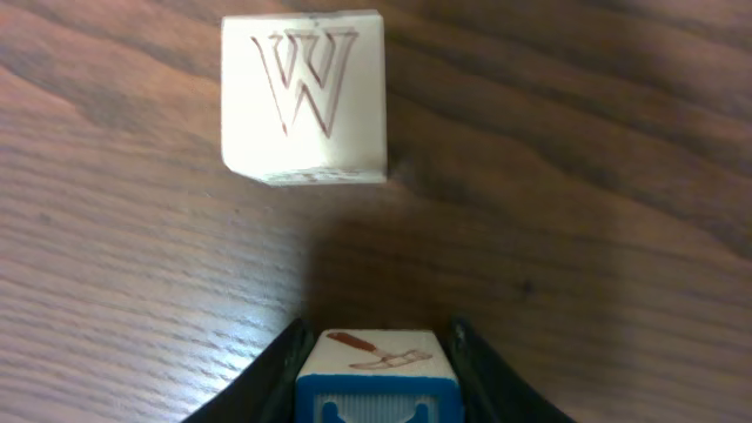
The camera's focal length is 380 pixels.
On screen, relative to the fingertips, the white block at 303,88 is higher.
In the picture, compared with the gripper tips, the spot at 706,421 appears lower.
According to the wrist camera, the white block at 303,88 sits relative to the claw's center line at 0.06 metres up.
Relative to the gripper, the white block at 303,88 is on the left.
